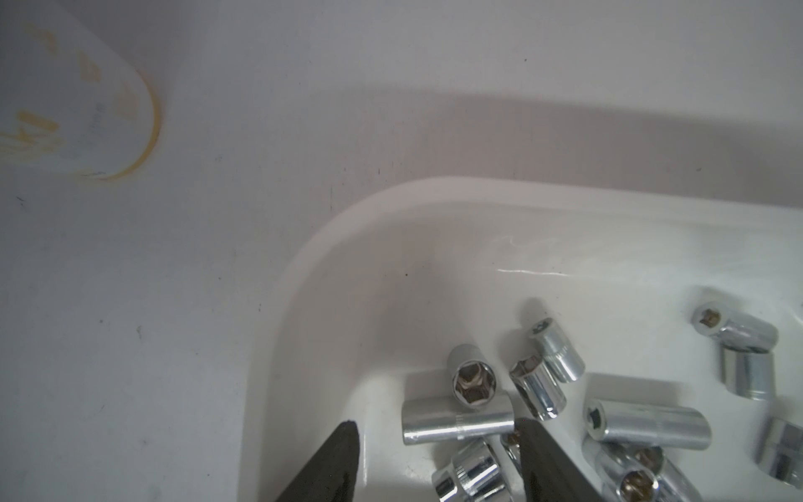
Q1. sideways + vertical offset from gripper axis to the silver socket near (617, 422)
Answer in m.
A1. It's 0.089 m to the right and 0.029 m down in the gripper's frame.

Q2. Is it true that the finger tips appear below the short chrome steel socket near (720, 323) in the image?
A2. Yes.

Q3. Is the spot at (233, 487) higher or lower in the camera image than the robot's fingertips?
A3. In the camera image, the spot at (233, 487) appears lower than the robot's fingertips.

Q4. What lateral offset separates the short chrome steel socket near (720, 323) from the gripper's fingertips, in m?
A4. That's 0.141 m to the right.

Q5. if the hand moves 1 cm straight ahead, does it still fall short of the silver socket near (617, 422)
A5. yes

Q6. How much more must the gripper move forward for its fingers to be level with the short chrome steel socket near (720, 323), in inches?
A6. Approx. 1.7 in.

